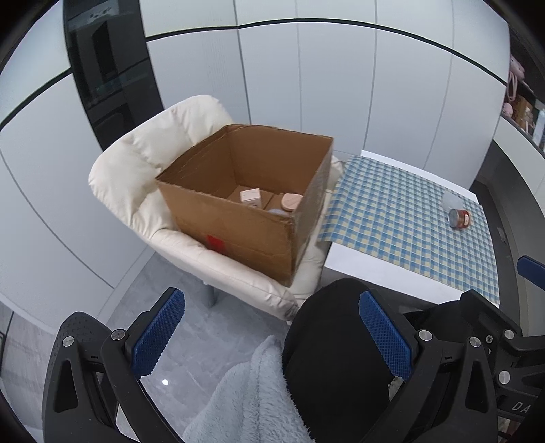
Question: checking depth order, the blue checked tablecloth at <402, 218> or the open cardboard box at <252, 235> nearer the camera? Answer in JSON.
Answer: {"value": "open cardboard box"}

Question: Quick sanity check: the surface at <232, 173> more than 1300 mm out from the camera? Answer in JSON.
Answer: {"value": false}

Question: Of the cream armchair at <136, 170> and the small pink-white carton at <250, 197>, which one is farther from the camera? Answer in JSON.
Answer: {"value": "small pink-white carton"}

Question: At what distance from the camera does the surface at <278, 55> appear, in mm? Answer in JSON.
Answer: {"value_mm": 987}

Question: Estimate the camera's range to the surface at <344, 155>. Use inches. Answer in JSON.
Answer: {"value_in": 54.5}

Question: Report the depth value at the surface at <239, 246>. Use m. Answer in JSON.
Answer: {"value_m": 0.399}

